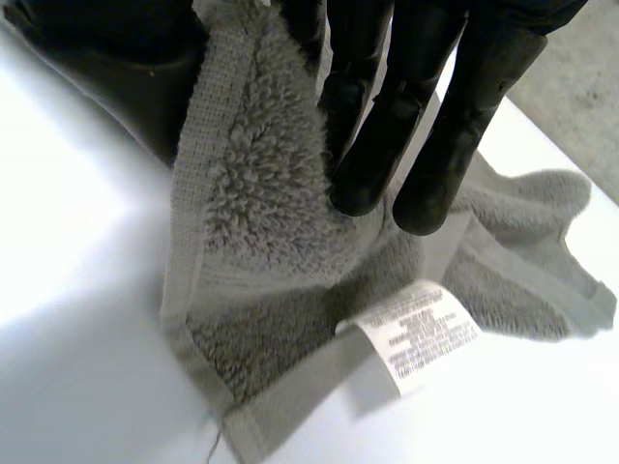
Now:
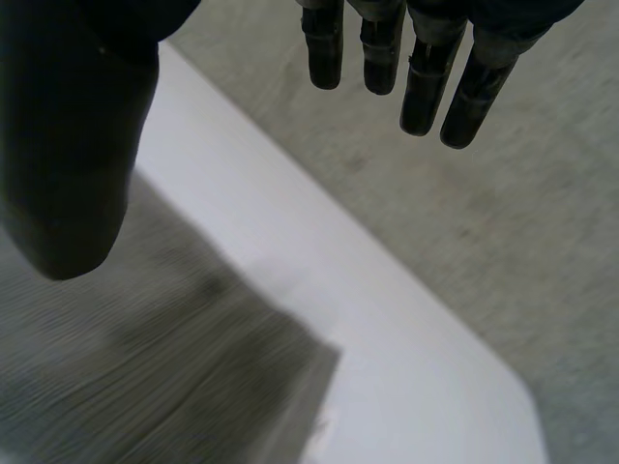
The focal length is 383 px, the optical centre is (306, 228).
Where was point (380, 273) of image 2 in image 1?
[612, 223]
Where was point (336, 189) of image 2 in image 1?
[555, 129]
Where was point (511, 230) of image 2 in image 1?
out of view
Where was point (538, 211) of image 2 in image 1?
out of view
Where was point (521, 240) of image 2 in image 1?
out of view
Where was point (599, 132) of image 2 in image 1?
out of view
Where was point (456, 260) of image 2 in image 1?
out of view
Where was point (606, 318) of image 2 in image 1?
out of view
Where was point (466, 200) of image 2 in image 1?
out of view
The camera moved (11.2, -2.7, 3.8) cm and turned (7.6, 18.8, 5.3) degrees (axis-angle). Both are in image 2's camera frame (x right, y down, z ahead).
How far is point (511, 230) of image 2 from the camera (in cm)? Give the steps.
In image 1: out of view, so can't triangulate
Estimated depth ≈ 55.9 cm
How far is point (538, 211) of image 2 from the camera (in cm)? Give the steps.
In image 1: out of view, so can't triangulate
Estimated depth ≈ 53.9 cm
